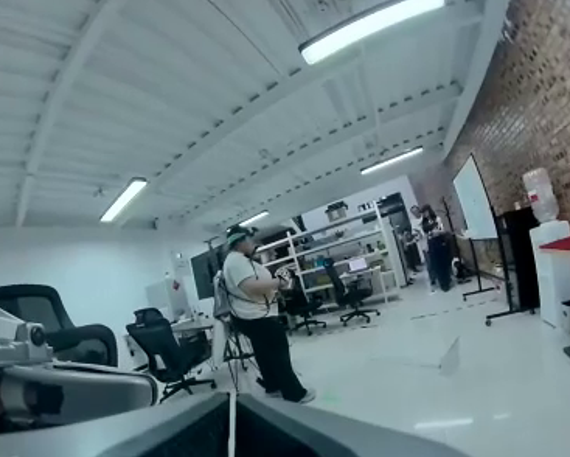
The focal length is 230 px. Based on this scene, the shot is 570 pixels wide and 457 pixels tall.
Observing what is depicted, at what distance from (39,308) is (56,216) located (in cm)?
366.7

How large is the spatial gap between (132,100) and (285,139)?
2117mm

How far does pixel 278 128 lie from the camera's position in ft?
10.29

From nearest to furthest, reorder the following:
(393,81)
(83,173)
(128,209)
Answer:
1. (83,173)
2. (393,81)
3. (128,209)

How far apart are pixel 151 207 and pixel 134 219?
16.05 inches

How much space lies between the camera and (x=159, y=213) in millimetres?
4204

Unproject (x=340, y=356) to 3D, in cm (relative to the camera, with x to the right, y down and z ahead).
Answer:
(67.4, 138.6, 239.5)

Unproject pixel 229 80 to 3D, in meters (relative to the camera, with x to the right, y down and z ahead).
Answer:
(-0.468, -1.434, 2.098)

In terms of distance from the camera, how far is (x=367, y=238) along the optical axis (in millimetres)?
4842

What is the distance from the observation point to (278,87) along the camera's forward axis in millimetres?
2341

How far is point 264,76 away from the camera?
7.287 ft

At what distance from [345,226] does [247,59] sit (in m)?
3.72

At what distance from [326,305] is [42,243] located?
16.242ft

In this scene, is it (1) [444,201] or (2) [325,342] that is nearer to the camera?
(2) [325,342]

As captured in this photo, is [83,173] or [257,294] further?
[83,173]

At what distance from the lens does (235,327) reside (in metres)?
1.71

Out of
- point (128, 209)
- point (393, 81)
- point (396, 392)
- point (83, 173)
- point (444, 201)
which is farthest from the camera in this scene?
point (444, 201)

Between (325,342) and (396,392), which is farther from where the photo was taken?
(325,342)

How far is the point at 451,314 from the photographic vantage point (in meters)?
2.71

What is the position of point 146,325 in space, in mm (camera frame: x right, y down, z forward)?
(-1235, 855, 1752)

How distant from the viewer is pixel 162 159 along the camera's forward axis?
2.78 metres

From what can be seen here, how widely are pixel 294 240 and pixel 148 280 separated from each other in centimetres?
296.7

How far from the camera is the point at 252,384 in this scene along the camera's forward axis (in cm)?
197.8
